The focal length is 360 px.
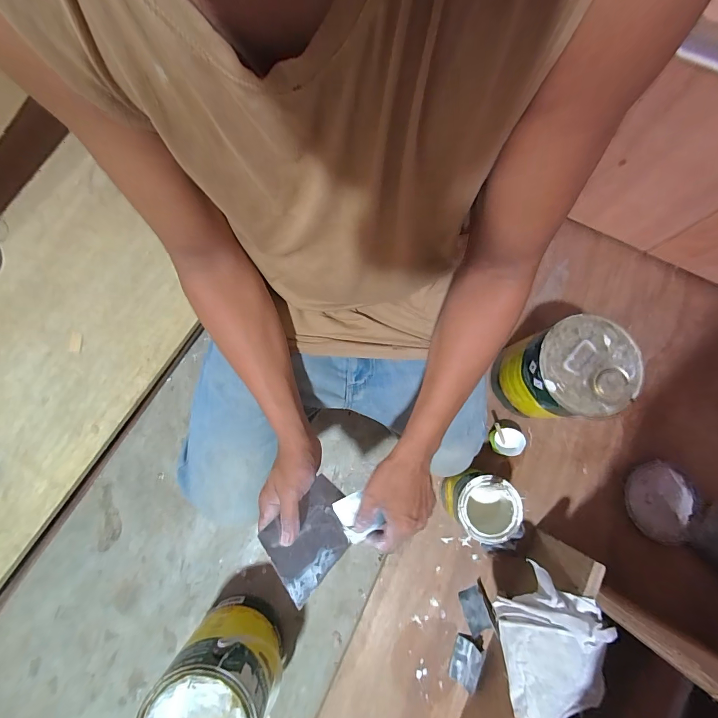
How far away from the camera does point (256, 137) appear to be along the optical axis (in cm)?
24.1

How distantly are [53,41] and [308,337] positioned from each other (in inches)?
13.27

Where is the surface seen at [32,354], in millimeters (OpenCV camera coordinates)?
(-633, -9, 699)

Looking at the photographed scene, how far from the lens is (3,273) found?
0.73 m

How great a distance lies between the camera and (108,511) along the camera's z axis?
71.4 cm

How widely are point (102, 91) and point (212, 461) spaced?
1.187 ft

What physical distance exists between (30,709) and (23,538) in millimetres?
320

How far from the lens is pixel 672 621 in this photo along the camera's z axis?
25.37 inches

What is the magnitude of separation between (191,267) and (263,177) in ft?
0.45

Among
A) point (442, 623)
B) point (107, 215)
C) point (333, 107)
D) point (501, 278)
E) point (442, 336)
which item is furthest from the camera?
point (107, 215)

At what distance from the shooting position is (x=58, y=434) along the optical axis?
26.74 inches

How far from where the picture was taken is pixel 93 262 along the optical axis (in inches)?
29.09

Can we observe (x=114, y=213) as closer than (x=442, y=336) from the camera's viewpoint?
No

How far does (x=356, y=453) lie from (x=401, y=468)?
1.170ft

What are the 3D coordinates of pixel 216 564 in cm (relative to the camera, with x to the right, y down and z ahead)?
(-27.9, 40.4, 70.6)

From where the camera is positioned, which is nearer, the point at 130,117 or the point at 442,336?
the point at 130,117

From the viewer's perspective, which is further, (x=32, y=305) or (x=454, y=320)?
(x=32, y=305)

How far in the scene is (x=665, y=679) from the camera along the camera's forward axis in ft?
1.64

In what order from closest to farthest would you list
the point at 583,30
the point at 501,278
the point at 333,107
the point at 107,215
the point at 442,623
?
1. the point at 583,30
2. the point at 333,107
3. the point at 501,278
4. the point at 442,623
5. the point at 107,215

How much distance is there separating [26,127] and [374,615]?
117.4 centimetres

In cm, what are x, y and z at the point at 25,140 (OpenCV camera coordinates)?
(-67.5, -44.2, 72.9)

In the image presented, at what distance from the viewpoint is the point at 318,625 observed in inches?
27.04

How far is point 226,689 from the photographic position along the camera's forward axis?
49.7cm
